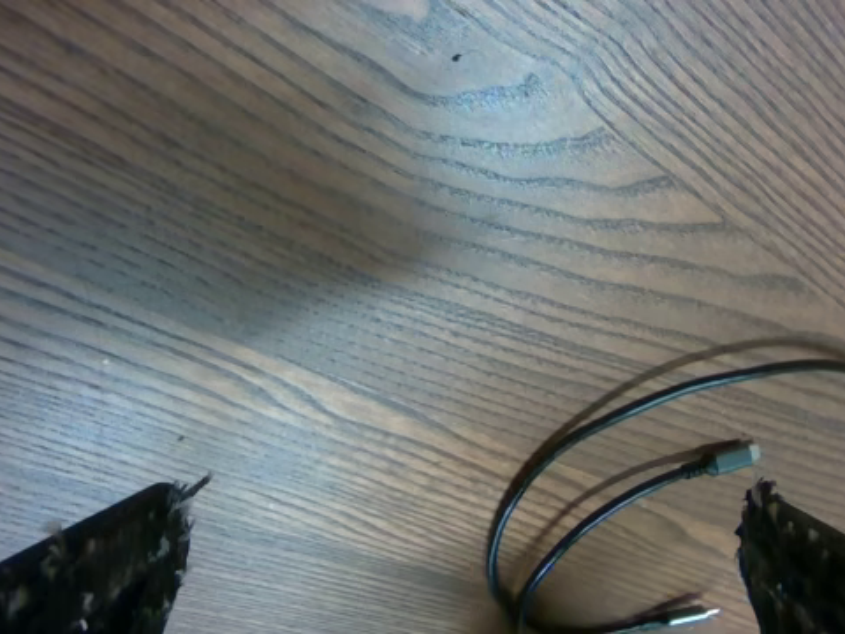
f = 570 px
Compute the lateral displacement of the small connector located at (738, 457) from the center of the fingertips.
From here, 12.8 centimeters to the right.

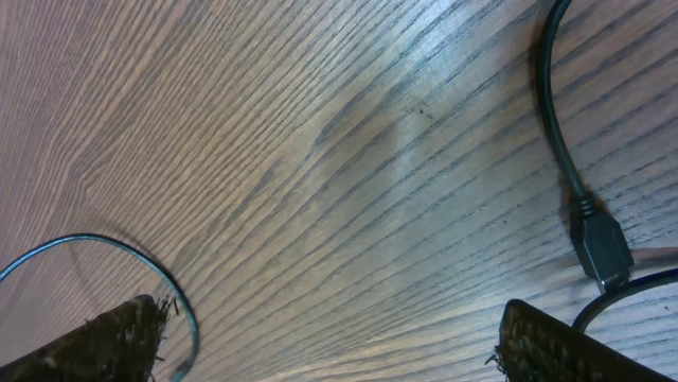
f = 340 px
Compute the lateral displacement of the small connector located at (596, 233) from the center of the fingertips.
From here, 10.1 centimeters to the right.

